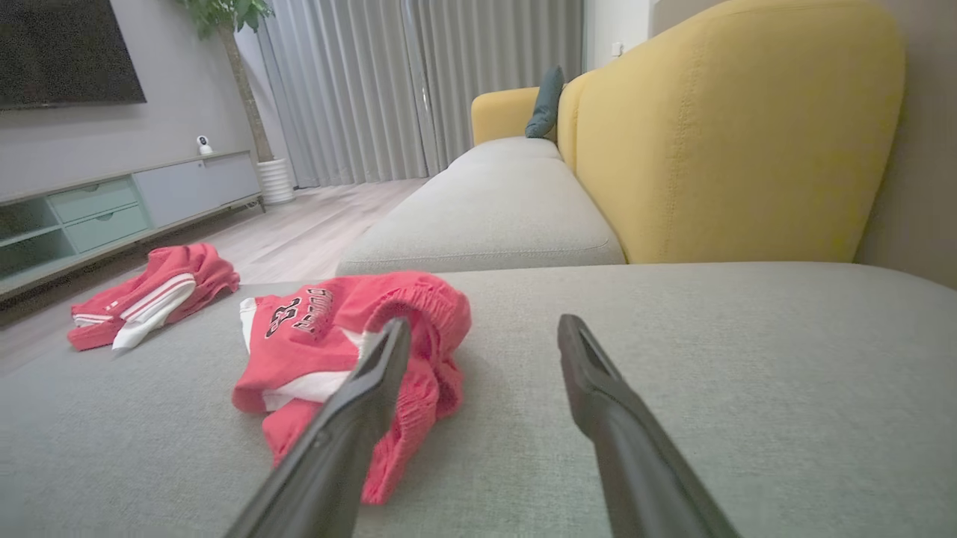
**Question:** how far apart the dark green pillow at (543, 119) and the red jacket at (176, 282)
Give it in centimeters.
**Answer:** approximately 224.9 cm

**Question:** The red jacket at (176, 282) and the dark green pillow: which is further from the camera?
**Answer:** the dark green pillow

